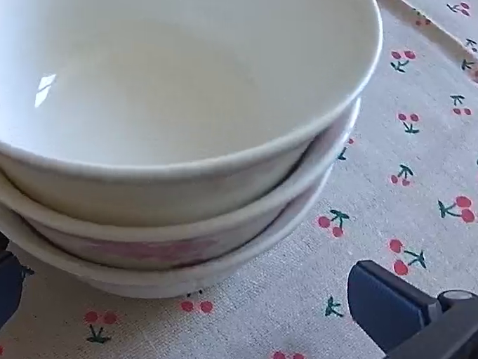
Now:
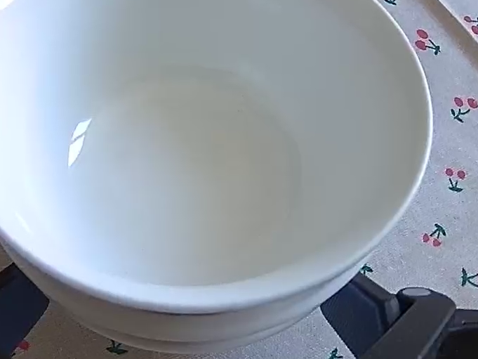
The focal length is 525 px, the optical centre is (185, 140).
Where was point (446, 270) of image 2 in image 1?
[423, 205]
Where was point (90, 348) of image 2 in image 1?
[69, 342]
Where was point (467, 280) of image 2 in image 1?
[445, 211]
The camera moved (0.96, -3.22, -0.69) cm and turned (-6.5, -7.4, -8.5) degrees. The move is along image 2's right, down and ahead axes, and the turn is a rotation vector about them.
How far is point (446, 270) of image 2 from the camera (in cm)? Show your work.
Match in image 1: (423, 205)
Lens distortion: too large to triangulate
Depth ≈ 18.9 cm
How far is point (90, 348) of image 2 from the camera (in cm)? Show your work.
Match in image 1: (69, 342)
Lens distortion: too large to triangulate
Depth ≈ 17.4 cm
